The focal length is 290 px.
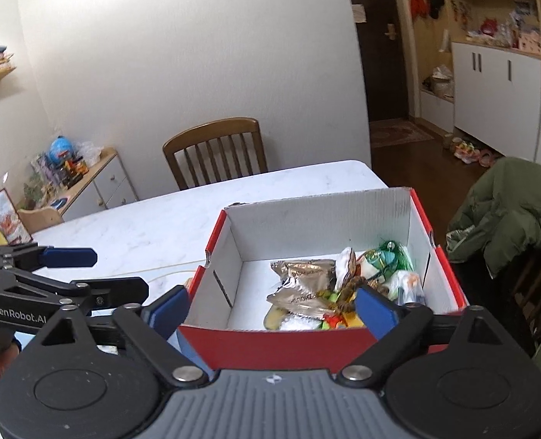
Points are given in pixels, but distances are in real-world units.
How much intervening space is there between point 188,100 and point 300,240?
107.1cm

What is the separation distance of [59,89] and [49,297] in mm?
1553

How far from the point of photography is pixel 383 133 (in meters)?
2.64

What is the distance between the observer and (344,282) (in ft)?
1.13

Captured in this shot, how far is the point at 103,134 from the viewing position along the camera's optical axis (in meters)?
1.26

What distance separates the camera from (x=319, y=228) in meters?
0.42

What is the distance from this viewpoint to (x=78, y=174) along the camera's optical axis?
3.547 feet

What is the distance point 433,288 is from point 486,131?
2198 mm

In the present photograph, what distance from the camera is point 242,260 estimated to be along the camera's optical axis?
47.9 cm

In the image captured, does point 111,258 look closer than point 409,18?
Yes

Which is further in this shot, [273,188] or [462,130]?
[462,130]

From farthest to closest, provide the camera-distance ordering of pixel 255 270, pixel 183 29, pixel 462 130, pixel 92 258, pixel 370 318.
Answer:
pixel 462 130
pixel 183 29
pixel 255 270
pixel 92 258
pixel 370 318

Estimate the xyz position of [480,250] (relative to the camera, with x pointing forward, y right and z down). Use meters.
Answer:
(0.640, 0.580, 0.084)

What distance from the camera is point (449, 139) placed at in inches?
83.09

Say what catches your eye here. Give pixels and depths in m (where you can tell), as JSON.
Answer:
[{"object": "green jacket", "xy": [526, 213]}, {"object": "wooden chair", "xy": [218, 148], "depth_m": 1.304}, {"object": "green ornament", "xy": [390, 258], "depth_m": 0.336}, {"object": "marble table", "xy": [141, 229], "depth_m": 0.651}, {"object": "red shoebox", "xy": [276, 342], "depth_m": 0.244}]

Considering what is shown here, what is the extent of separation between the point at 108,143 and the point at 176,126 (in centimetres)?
38.7

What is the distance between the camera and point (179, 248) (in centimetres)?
55.5

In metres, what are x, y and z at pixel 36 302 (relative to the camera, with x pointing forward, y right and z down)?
(0.101, -0.114, 0.040)
